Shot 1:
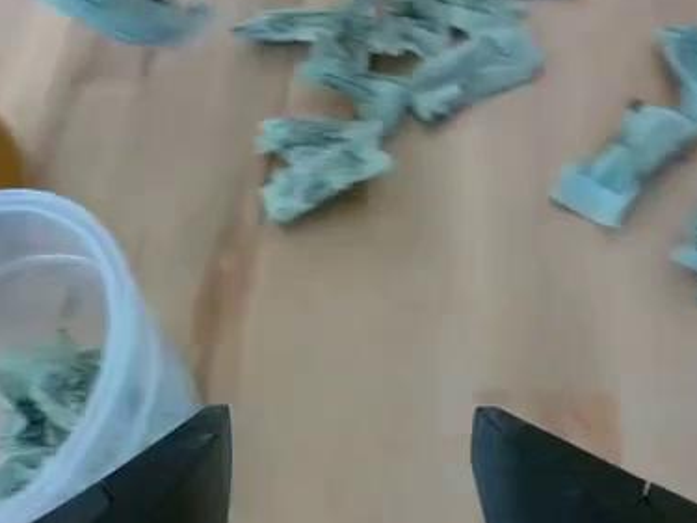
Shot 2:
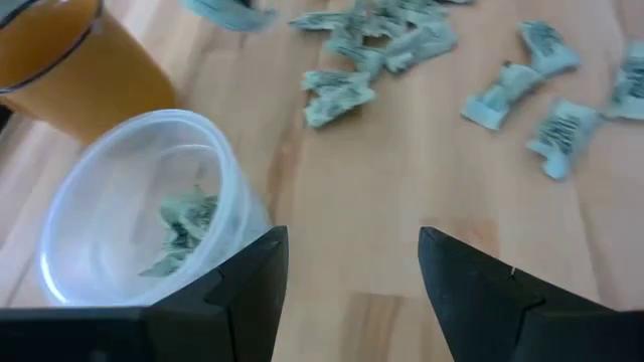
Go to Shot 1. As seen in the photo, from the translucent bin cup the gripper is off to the right.
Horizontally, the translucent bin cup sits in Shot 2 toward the left.
